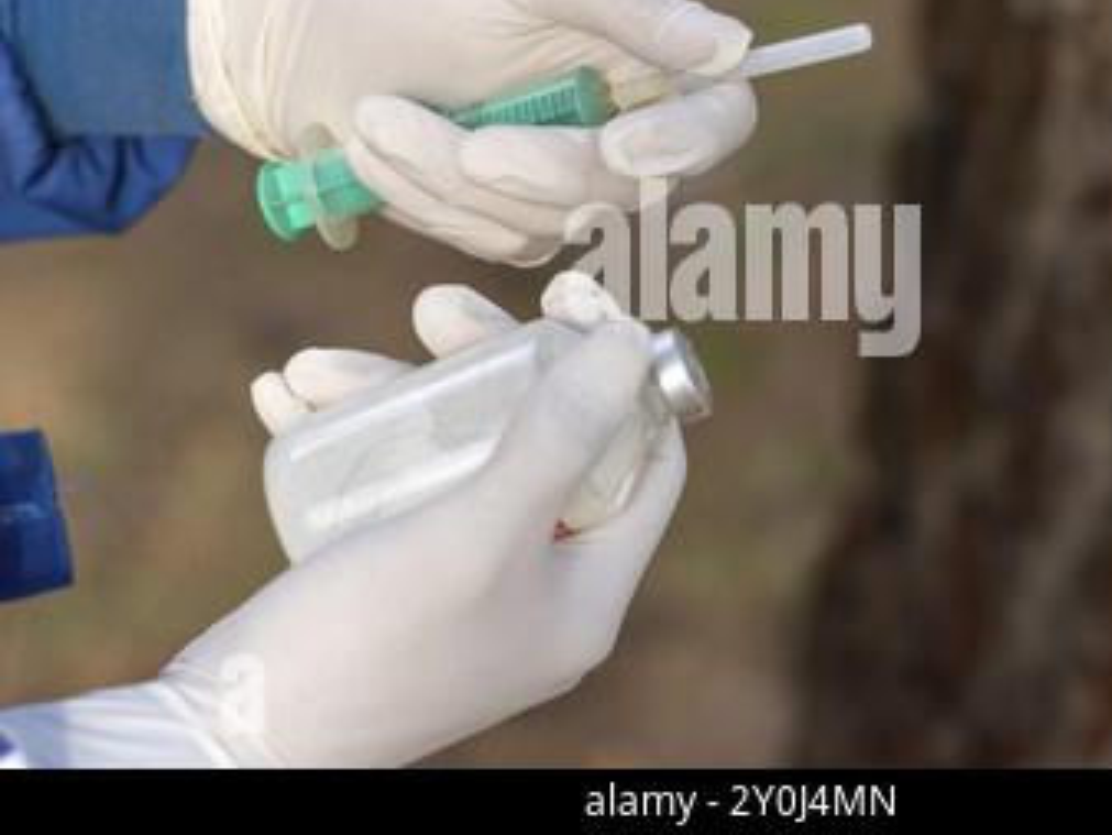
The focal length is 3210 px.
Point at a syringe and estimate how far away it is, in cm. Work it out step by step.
Location: (529, 103)
Opposite edges: (259, 202), (859, 24)
Size in the image = sqrt((859 - 259)^2 + (202 - 24)^2) = 626 px
Physical size ≈ 15.2 cm
Depth = focal length * physical size / size in the image = 3210 * 15.2 / 626 = 77.9 cm
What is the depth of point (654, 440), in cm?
74.0
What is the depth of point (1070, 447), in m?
1.018
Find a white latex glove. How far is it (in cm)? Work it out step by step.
Location: (453, 47)
Opposite edges: (189, 1), (750, 133)
Size in the image = sqrt((750 - 189)^2 + (133 - 1)^2) = 576 px
Physical size ≈ 14.2 cm
Depth = focal length * physical size / size in the image = 3210 * 14.2 / 576 = 79.1 cm
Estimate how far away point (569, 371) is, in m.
0.698
